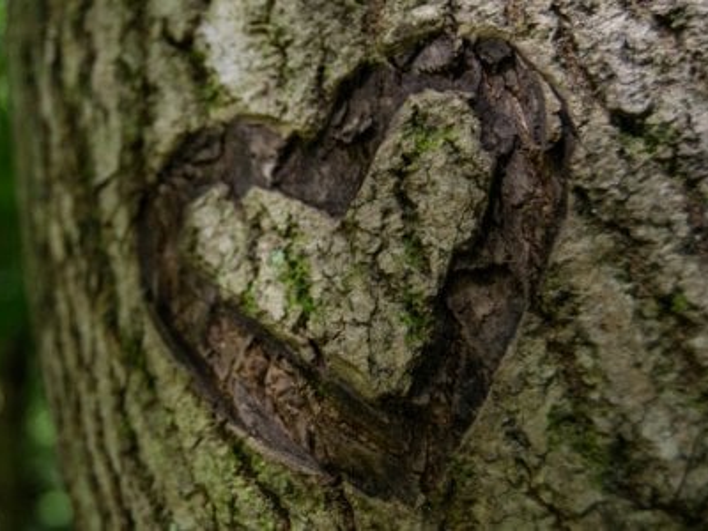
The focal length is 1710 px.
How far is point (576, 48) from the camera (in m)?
0.574
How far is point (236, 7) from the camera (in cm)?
64.6
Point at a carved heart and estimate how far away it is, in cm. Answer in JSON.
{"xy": [363, 262], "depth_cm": 59.0}
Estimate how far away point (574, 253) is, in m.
0.557
